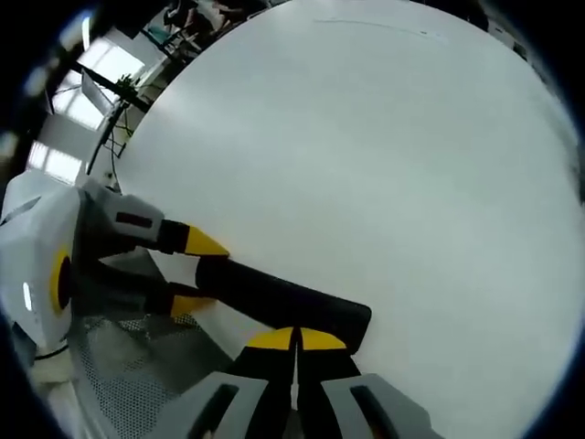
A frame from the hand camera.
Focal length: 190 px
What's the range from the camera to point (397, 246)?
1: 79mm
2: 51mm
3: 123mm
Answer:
3
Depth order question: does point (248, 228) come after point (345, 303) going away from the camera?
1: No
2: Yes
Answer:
2
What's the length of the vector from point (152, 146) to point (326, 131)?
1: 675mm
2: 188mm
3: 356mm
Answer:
3
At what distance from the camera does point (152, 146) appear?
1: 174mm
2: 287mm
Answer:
2
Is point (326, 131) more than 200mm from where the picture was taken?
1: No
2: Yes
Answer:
1
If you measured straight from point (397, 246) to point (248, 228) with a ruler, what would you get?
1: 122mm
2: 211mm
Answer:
1
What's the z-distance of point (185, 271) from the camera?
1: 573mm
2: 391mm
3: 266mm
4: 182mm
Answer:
4
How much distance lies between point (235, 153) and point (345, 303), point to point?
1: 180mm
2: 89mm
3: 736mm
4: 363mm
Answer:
1
